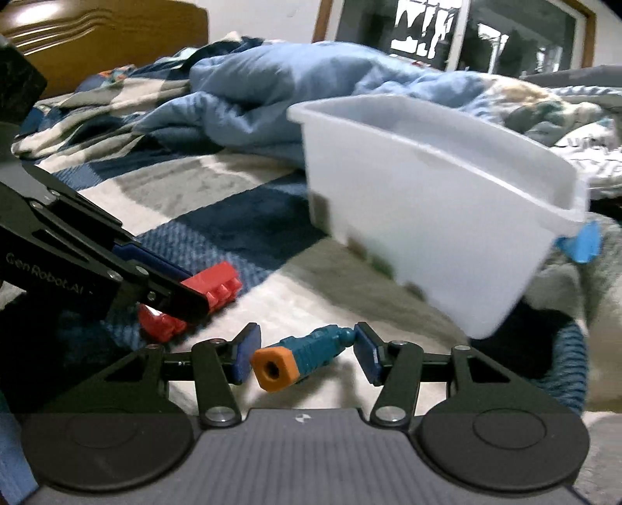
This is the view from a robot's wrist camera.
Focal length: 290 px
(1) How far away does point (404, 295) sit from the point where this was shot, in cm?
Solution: 24.5 cm.
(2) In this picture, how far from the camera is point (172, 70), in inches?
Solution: 25.1 in.
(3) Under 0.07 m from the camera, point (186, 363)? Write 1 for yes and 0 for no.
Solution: 0
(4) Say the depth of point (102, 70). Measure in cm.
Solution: 93.8 cm.
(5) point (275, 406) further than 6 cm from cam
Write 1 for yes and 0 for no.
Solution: 1
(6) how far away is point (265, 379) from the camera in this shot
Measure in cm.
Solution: 10.8 cm.
